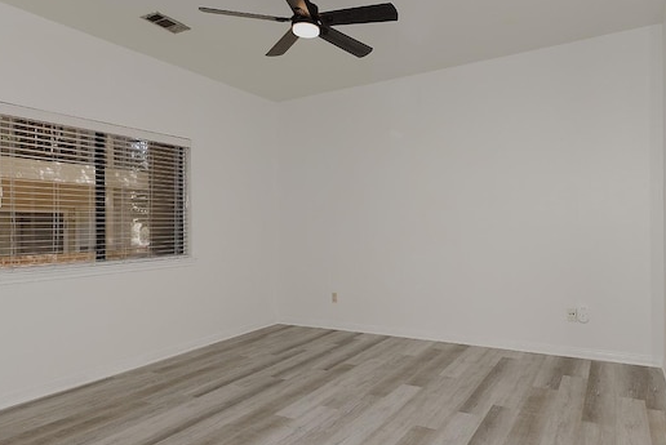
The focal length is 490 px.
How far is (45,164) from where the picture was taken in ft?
11.5

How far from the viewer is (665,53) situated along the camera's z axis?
3.72 meters

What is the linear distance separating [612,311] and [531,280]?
25.5 inches

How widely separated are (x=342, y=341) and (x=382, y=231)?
47.2 inches

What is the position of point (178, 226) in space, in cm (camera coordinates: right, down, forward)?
(-149, 4, 465)

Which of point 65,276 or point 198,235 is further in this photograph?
point 198,235

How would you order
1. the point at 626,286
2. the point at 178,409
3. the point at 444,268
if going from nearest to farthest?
the point at 178,409 → the point at 626,286 → the point at 444,268

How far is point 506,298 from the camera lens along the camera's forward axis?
452 cm

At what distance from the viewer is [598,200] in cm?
415

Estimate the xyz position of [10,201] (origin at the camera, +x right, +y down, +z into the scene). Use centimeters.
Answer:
(-222, -14, 328)

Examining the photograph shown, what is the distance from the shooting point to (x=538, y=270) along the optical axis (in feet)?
14.4

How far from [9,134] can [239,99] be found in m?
2.45

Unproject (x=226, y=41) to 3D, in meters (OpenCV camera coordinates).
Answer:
(-0.86, -1.46, 3.92)

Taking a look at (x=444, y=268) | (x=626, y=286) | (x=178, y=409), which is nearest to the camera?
(x=178, y=409)

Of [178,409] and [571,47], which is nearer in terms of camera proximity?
[178,409]

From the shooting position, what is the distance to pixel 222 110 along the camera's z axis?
5029 mm

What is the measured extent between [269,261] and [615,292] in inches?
136

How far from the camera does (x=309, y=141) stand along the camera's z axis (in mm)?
5636

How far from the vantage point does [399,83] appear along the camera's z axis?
5058 millimetres

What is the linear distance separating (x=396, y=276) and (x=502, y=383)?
5.65ft

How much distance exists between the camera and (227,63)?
14.6ft

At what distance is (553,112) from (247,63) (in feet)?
9.02

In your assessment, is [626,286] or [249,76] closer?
[626,286]
